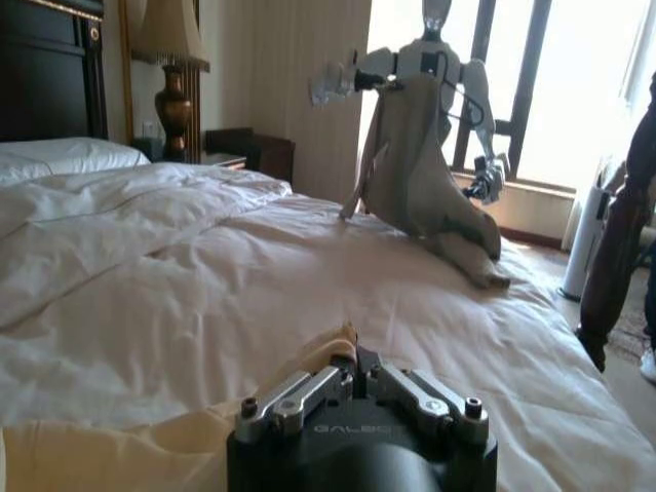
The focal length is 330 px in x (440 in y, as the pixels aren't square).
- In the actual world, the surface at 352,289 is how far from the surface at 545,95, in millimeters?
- 4141mm.
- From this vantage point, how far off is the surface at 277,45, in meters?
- 3.299m.
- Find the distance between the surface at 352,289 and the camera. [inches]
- 32.3in.
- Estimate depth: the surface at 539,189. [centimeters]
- 382.0cm.
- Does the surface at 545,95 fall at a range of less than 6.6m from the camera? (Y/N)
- Y.
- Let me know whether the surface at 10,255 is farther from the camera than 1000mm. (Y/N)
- N.
